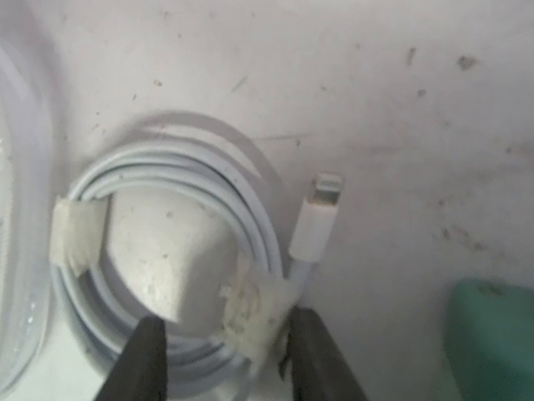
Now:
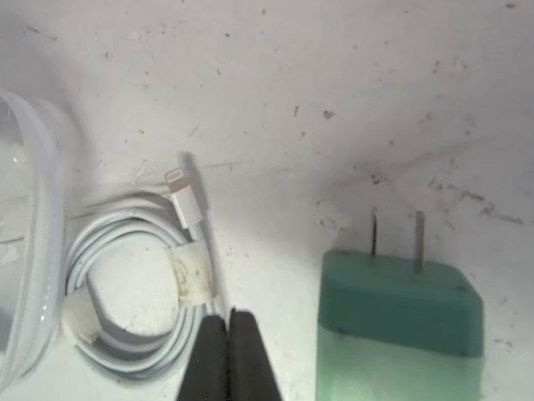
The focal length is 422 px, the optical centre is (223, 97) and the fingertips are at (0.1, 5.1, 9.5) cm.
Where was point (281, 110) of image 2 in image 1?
[384, 54]
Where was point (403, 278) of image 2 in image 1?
out of view
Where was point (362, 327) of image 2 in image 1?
out of view
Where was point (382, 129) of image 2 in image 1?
out of view
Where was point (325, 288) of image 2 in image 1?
[468, 352]
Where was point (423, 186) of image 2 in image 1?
out of view
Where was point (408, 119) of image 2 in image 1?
out of view
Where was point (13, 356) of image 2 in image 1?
out of view
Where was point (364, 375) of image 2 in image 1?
out of view
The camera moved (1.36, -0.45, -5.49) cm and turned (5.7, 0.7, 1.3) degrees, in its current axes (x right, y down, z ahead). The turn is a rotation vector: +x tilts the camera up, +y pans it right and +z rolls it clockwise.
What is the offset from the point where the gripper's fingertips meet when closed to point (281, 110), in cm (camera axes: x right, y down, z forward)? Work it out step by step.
In image 1: (384, 54)
Lens distortion: small
With the camera's turn undone = (384, 54) rotated by (-5.7, -0.7, -1.3) degrees = (377, 93)
Disparity in x = 377 − 281 = 96 px
Pixels from centre = 377 − 223 = 154 px
Depth = (focal length × move right − pixels from centre × move ahead) / disparity = (422 × 1.36 − 154 × (-5.49)) / 96 = (573.92 − (-845.46)) / 96 = 1419.38 / 96 = 14.8 cm
Right of the camera = (x − centre x) × depth / focal length = (281 − 223) × 14.8 / 422 = 2.0 cm
Down from the camera = (y − centre y) × depth / focal length = (110 − 97) × 14.8 / 422 = 0.5 cm
From the fingertips = (right, down, depth) − fingertips = (2.0, 0.5, 14.8) − (0.1, 5.1, 9.5) = (1.9, -4.6, 5.3) cm
Would the fingertips close on that exact spot? no
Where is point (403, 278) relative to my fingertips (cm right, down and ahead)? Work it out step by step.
In image 1: out of view, so can't triangulate
Depth by eye ≈ 11.6 cm
Right of the camera ≈ 5.0 cm
Down from the camera ≈ 4.7 cm
From the fingertips = (right, down, depth) − fingertips = (5.0, 4.7, 11.6) − (0.1, 5.1, 9.5) = (4.9, -0.4, 2.1) cm
Would the fingertips close on that exact spot? no
